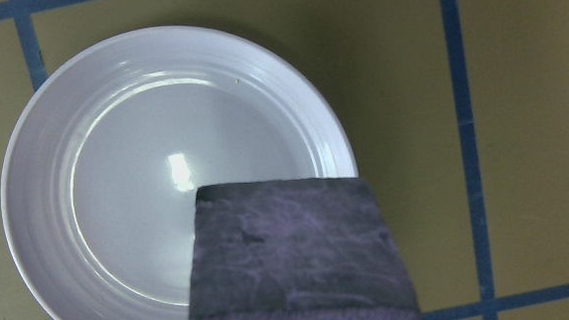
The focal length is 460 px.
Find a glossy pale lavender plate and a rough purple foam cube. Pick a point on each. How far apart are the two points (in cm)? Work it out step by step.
Glossy pale lavender plate: pixel (44, 190), depth ≈ 26.2 cm
Rough purple foam cube: pixel (301, 283), depth ≈ 12.6 cm
Difference in the image plane ≈ 13.4 cm
Depth difference = 26.2 − 12.6 = 13.6 cm
Total distance = √(difference in the image plane² + depth difference²) = √(13.4² + 13.6²) = 19.1 cm
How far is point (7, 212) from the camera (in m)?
0.252
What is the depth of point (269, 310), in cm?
11.9
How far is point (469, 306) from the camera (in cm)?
29.3
